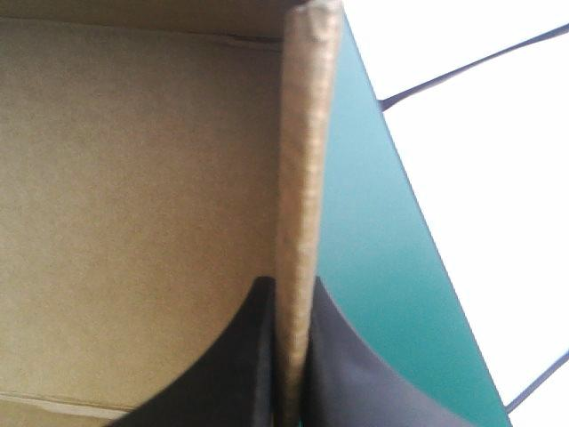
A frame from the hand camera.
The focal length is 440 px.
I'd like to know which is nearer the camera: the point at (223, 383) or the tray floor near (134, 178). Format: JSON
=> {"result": "point at (223, 383)"}
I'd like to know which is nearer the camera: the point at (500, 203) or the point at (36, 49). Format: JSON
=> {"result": "point at (36, 49)"}
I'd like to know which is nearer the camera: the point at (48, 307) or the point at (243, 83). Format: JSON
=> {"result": "point at (243, 83)"}
